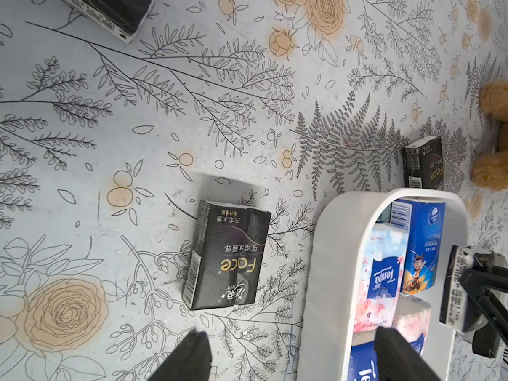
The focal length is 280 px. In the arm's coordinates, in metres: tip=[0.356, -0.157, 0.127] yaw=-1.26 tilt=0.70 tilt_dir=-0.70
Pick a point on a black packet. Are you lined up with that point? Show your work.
Black packet: pixel (230, 227)
Spot straight below the gripper: (190, 249)
Error right in the image ~ 0.022 m
Error up in the image ~ 0.013 m
Image right, in the arm's axes = (cos(yaw), sin(yaw)) = (cos(-1.26), sin(-1.26)) = (0.306, -0.952)
Image up, in the arm's axes = (-sin(yaw), cos(yaw)) = (0.952, 0.306)
Move = error right * image right + error up * image up = 0.022 * (0.306, -0.952) + 0.013 * (0.952, 0.306) = (0.019, -0.017) m
Goal = tip + move = (0.356, -0.157) + (0.019, -0.017) = (0.375, -0.174) m
Distance to move = sqrt(0.019**2 + (-0.017)**2) = 0.025 m
Lined up (within 0.02 m)? 0.025 >= 0.02, so no
